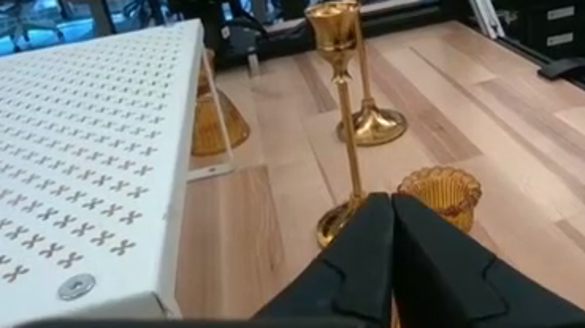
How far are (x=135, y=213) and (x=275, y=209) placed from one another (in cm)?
24.5

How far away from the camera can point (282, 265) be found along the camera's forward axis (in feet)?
1.19

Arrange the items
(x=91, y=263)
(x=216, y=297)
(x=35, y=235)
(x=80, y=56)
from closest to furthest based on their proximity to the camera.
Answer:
(x=91, y=263), (x=35, y=235), (x=216, y=297), (x=80, y=56)

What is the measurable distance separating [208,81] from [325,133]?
5.06 inches

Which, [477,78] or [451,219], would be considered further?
[477,78]

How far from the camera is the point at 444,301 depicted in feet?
0.22

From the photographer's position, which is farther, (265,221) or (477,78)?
(477,78)

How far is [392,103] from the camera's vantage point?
21.78 inches

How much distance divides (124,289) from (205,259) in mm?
241

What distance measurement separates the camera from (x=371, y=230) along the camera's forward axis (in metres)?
0.09

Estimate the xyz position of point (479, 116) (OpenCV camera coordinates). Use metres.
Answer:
(0.186, -0.047, 0.492)

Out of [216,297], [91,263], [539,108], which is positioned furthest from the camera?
[539,108]

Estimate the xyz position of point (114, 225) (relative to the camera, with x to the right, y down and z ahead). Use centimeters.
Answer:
(-5.8, 2.0, 17.8)

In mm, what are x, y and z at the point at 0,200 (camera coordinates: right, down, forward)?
(-112, 14, 212)

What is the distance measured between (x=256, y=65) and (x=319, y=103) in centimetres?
18.7

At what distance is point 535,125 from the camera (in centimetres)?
45.2

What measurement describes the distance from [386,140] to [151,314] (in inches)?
14.33

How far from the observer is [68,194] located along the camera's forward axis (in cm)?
20.4

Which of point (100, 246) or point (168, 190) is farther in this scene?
point (168, 190)

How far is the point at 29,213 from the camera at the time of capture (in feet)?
0.65

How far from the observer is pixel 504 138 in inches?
17.58

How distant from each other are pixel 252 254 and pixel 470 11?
0.56 meters

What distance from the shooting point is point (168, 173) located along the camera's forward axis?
0.667 ft
